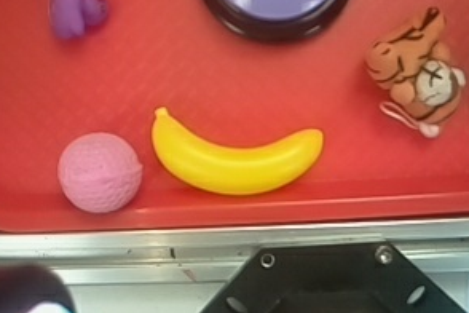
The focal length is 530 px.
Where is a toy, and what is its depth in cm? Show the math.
Pixel: (409, 61)
Endpoints: (399, 25), (438, 135)
Size in the image = √((438 - 399)² + (135 - 25)²) = 117 px
True size ≈ 6.1 cm
Distance = focal length × true size / size in the image = 530 × 6.1 / 117 = 27.6 cm
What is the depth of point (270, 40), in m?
0.283
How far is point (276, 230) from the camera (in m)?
0.281
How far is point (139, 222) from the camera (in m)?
0.272
